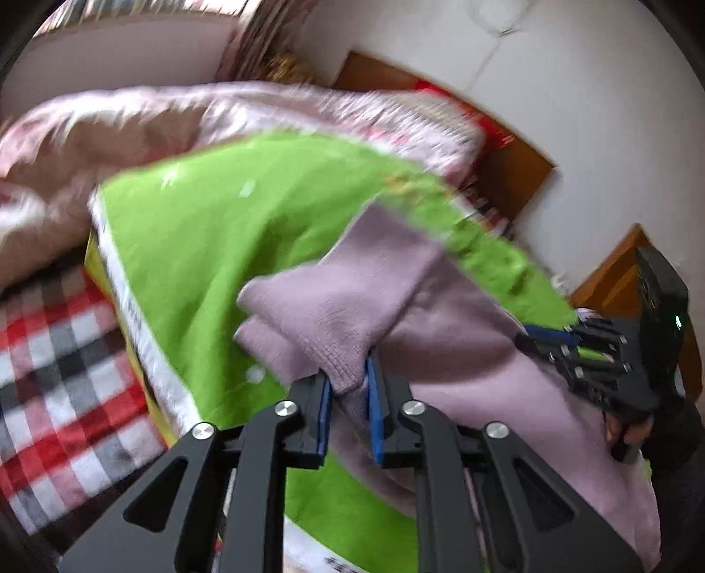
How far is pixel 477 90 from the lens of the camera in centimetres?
111.8

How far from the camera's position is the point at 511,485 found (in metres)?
0.042

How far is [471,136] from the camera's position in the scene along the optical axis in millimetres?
966

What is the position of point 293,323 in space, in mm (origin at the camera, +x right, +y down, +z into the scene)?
(-23, 14, 108)

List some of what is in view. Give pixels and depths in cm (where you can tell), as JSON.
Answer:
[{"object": "crumpled pink quilt", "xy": [131, 128]}, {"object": "bright green blanket", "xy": [211, 229], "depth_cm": 17.4}, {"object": "wooden headboard", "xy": [520, 176], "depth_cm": 119.4}]

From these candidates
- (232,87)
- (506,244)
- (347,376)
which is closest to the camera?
(347,376)

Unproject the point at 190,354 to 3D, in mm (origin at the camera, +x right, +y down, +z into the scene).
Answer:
(-87, 36, 128)

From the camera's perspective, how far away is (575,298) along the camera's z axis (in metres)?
1.205

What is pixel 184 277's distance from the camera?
0.149 meters

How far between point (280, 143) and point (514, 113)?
4.865ft

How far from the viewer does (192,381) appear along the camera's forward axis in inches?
4.77

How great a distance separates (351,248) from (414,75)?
5.507 feet

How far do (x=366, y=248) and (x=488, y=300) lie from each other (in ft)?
0.334

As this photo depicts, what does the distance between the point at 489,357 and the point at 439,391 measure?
0.198ft

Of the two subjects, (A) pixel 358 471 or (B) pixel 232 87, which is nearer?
(A) pixel 358 471

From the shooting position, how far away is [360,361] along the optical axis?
10.4 centimetres

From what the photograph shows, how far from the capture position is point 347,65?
138.2cm

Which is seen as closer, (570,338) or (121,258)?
(121,258)
